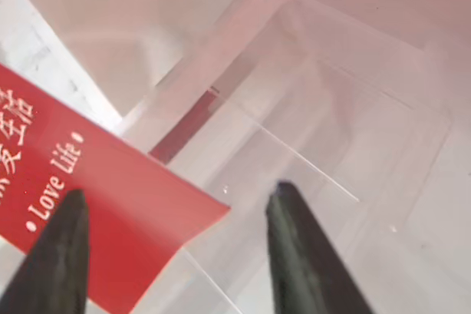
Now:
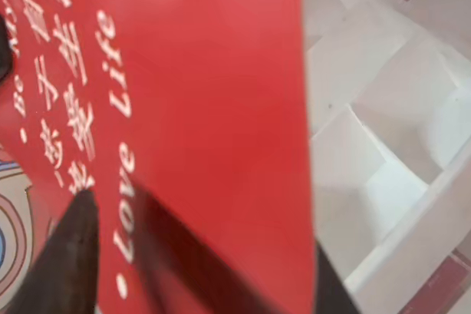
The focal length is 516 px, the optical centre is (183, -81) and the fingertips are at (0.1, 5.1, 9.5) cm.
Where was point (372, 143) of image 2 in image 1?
[154, 3]
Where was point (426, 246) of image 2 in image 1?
[192, 84]
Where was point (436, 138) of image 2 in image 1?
out of view
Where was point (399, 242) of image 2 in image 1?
[171, 84]
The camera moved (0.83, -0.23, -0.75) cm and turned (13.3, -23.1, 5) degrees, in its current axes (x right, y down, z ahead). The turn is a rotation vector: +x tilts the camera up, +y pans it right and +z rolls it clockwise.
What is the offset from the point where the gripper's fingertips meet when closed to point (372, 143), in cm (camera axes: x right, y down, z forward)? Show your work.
Same point in image 1: (154, 3)
Lens distortion: small
Without the rotation = (154, 3) rotated by (-13.3, 23.1, -5) degrees = (391, 138)
Disparity in x = 391 - 372 = 19 px
Pixels from centre = 391 - 183 = 208 px
Depth = (focal length · move right - pixels from centre · move ahead) / disparity = (516 · 0.83 - 208 · (-0.75)) / 19 = (428.28 - (-156)) / 19 = 584.28 / 19 = 30.8 cm
Right of the camera ≈ 11.3 cm
Down from the camera ≈ 12.5 cm
From the fingertips = (right, down, depth) - fingertips = (11.3, 12.5, 30.8) - (0.1, 5.1, 9.5) = (11.2, 7.4, 21.3) cm
Between the fingers? no
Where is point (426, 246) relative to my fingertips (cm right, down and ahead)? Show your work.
Same point in image 1: (192, 84)
Lens distortion: small, but non-square pixels can throw off triangulation
Depth by eye ≈ 25.0 cm
Right of the camera ≈ 11.9 cm
Down from the camera ≈ 14.8 cm
From the fingertips = (right, down, depth) - fingertips = (11.9, 14.8, 25.0) - (0.1, 5.1, 9.5) = (11.8, 9.7, 15.5) cm
Between the fingers? no
